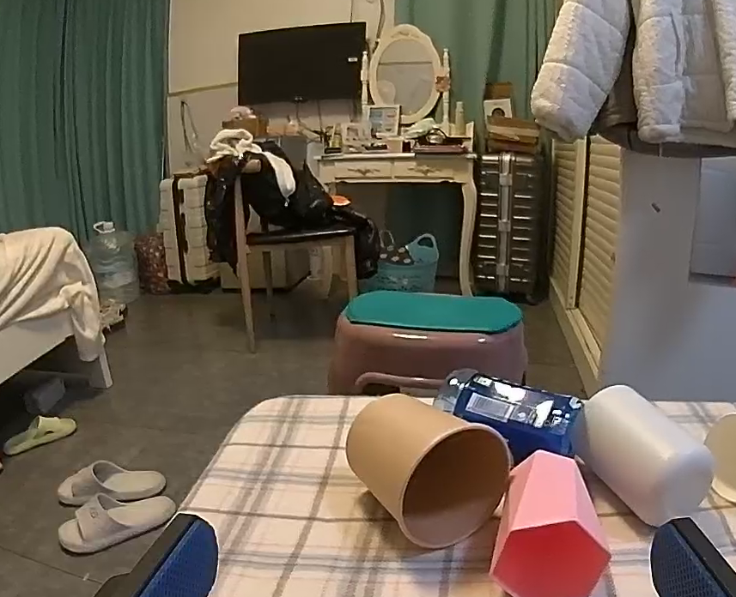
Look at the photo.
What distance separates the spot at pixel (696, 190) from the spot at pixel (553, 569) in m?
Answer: 1.19 m
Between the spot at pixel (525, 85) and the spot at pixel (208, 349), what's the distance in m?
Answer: 2.01 m
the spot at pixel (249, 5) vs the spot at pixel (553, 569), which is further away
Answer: the spot at pixel (249, 5)
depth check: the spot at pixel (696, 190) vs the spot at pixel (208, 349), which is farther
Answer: the spot at pixel (208, 349)
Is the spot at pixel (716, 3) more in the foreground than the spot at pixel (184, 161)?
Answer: yes
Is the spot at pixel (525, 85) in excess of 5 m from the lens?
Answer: no
